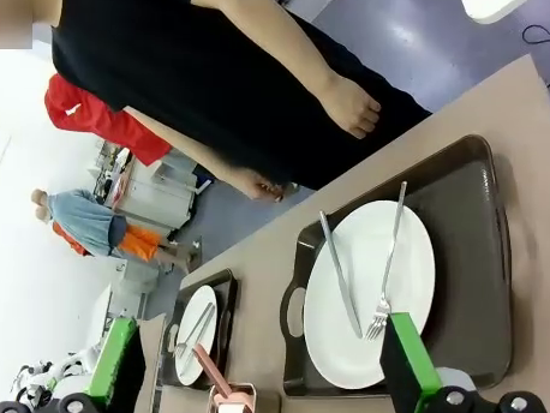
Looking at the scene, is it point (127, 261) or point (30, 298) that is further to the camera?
point (127, 261)

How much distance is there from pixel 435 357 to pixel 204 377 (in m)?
0.667

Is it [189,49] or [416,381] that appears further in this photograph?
[189,49]

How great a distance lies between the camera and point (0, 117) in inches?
179.07

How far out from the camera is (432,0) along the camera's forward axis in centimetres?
205.6

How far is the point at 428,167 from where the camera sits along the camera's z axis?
1.748ft

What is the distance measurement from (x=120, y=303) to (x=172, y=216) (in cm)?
157.5

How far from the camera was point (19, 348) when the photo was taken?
4100mm

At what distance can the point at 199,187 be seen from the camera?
14.878ft

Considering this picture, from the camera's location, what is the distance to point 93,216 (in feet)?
12.370

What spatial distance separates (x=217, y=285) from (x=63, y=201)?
10.586ft

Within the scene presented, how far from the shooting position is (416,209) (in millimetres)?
557

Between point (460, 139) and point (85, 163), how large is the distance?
5.486m

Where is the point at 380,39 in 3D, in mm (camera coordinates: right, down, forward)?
(624, -995, 2412)

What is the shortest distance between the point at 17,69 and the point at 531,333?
17.049ft

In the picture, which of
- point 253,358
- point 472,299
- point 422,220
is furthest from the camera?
point 253,358

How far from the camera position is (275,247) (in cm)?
87.3

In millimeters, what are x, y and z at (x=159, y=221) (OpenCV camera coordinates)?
(-1208, 155, 4440)

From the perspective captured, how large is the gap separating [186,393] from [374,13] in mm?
2473

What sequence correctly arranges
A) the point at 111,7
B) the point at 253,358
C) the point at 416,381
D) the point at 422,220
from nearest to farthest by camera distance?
the point at 416,381, the point at 422,220, the point at 111,7, the point at 253,358

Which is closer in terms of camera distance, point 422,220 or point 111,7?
point 422,220

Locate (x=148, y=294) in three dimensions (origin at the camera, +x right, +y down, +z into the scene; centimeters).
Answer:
(-163.3, 113.6, 538.7)

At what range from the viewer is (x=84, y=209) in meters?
3.744
